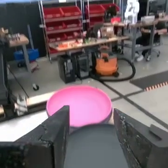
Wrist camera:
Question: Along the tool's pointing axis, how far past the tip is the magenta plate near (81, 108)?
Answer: I'd say 32.8 cm.

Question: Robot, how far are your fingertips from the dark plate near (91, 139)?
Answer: 27.1 cm from the fingertips.

